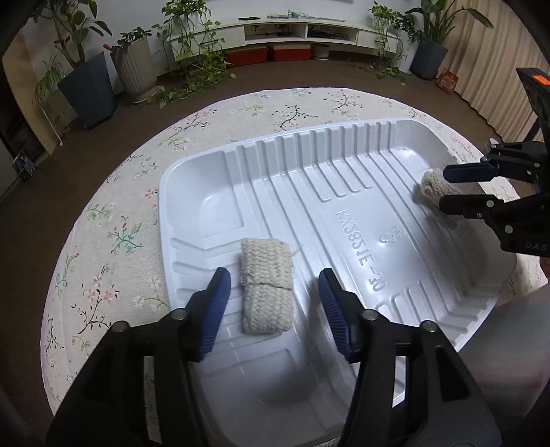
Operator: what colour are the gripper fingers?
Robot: black
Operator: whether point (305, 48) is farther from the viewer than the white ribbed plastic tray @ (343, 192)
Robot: yes
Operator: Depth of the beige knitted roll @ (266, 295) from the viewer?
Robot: 112 millimetres
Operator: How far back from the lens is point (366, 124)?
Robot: 174 millimetres
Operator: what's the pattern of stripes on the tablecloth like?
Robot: it's not striped, it's floral
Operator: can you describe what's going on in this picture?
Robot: a white ribbed plastic tray sits on a table with a patterned cover, with a beige knitted bundle lying in it between the dark fingers of a gripper. another black gripper on the right is at a second knitted piece near the tray's edge. potted plants and a low white shelf unit are in the background.
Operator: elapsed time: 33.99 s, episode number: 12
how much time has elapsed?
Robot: 33.99 s have elapsed.
